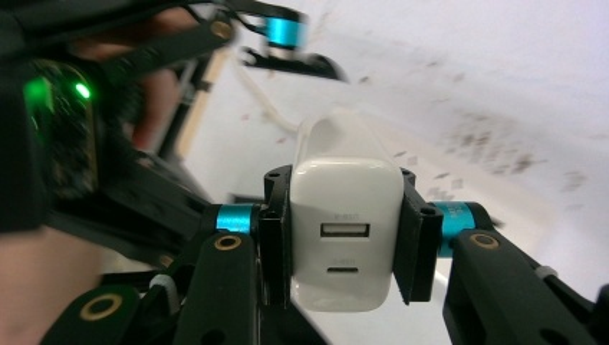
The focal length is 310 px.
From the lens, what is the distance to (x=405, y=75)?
31.3 centimetres

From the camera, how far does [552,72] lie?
0.235 m

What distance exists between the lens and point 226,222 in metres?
0.084

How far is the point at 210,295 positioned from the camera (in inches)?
2.18

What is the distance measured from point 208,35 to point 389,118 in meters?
0.229

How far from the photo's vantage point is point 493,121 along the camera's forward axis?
0.836 feet

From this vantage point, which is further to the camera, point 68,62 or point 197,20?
point 197,20

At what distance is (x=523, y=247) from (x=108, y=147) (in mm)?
246

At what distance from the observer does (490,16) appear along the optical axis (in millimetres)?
271

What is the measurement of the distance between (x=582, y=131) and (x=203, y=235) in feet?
0.869

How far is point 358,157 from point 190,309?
5.3 centimetres

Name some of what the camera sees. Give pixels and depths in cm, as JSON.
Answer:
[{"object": "white USB charger", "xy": [345, 230], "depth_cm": 8.8}]

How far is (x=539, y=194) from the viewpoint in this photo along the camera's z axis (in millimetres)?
226

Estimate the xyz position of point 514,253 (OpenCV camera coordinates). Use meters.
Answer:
(0.045, 0.017, 0.066)

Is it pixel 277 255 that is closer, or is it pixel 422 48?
pixel 277 255

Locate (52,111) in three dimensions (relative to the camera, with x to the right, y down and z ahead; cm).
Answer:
(-7.6, -1.9, 9.3)

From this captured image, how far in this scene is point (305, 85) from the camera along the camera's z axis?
0.402 meters

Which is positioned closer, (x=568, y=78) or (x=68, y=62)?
(x=68, y=62)
